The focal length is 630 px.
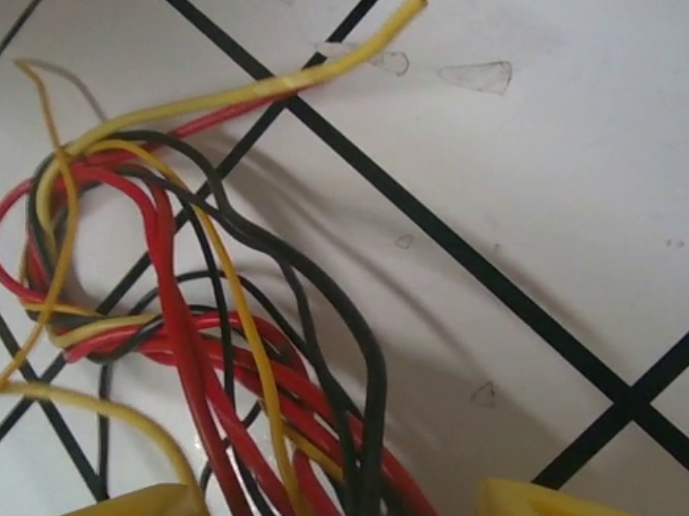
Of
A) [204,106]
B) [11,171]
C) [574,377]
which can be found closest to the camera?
[574,377]

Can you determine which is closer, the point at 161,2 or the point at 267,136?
the point at 267,136

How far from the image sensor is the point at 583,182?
0.12 m

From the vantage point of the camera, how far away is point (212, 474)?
135mm

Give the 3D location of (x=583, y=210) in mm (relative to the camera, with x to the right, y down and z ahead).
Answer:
(45, -9, 119)

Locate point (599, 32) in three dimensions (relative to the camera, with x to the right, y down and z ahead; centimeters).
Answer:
(5.0, -4.4, 12.6)

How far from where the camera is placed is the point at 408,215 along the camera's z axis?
0.13 meters

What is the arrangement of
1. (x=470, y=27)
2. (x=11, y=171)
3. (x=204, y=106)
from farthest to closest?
1. (x=11, y=171)
2. (x=204, y=106)
3. (x=470, y=27)

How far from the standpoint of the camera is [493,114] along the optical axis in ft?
0.43

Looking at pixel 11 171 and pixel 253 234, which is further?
pixel 11 171

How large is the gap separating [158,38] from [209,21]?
1.6 centimetres

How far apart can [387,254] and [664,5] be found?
71 millimetres

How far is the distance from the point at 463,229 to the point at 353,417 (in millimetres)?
44

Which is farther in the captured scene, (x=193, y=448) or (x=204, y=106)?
(x=204, y=106)

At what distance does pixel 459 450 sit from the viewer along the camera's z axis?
0.12 meters

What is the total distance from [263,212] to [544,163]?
0.205ft

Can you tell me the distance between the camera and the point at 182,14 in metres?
0.17

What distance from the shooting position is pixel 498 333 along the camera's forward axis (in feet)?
0.39

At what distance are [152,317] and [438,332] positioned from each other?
0.07m

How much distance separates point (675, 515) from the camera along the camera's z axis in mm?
103

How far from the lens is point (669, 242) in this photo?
4.44 inches

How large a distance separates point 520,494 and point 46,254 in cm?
13.5

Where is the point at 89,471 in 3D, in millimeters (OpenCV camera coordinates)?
(-63, 52, 148)
